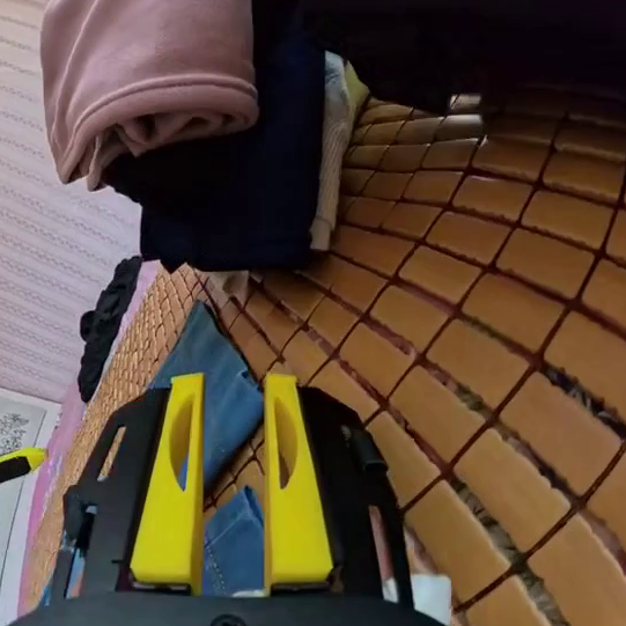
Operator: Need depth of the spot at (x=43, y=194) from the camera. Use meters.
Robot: 1.225 m
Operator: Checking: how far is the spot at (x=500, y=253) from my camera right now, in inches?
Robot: 4.9 in
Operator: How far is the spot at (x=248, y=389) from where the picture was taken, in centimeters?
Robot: 19.1 cm
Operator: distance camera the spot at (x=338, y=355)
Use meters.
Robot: 0.161 m
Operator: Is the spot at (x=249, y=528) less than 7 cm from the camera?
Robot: no
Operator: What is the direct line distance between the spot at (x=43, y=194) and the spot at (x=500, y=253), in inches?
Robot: 73.8 in
